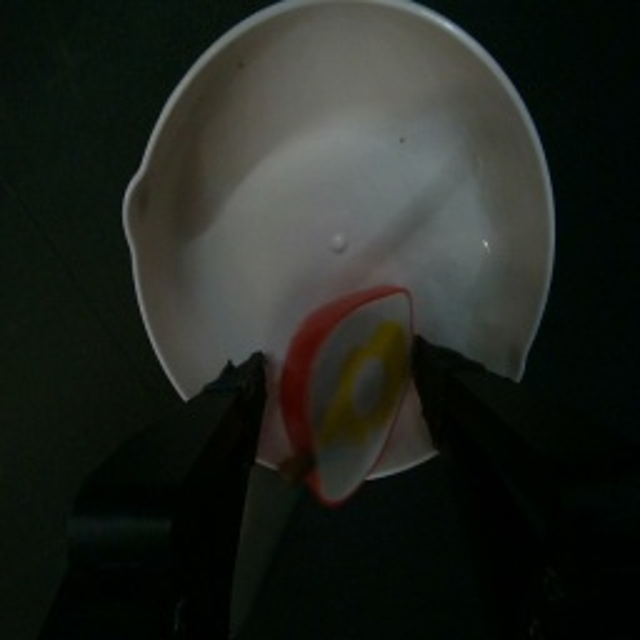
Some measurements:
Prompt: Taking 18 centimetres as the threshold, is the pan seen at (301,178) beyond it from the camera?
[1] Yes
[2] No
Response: 2

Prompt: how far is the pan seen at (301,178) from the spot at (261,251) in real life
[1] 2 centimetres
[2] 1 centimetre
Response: 1

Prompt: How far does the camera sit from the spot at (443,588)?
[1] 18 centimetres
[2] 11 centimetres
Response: 1

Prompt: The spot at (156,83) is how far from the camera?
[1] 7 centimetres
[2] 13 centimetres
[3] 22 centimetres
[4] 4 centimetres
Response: 2

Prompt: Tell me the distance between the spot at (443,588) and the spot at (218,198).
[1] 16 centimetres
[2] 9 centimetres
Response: 1

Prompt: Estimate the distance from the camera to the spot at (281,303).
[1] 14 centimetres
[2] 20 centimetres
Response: 1

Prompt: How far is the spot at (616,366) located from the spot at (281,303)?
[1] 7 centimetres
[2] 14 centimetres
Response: 2

